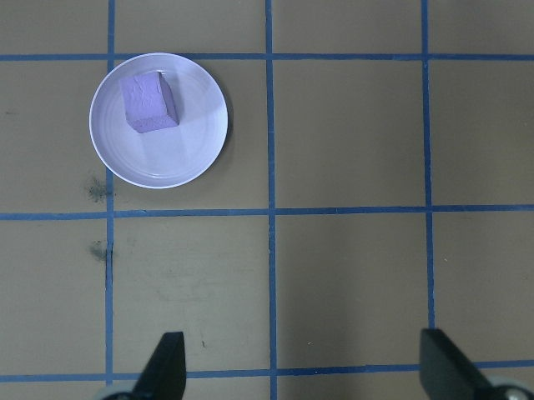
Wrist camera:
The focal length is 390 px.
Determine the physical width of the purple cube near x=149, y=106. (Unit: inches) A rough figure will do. 3in
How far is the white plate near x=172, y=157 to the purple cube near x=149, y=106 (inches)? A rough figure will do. 3in
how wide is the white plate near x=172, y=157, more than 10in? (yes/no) no
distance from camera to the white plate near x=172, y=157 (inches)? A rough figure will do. 23in
